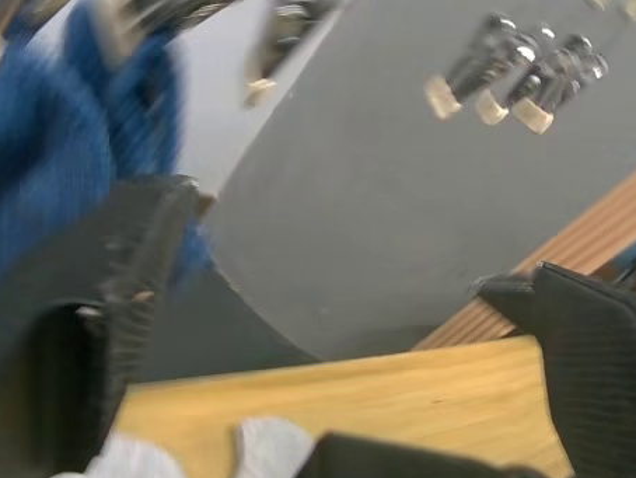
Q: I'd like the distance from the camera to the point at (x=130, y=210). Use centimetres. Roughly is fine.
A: around 8 cm
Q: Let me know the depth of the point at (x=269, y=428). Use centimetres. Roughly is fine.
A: around 30 cm
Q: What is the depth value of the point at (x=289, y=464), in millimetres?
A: around 279 mm
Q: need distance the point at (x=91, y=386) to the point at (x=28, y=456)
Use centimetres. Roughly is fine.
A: around 1 cm
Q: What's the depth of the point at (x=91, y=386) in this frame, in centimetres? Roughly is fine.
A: around 7 cm
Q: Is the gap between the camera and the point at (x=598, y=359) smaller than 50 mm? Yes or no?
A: no
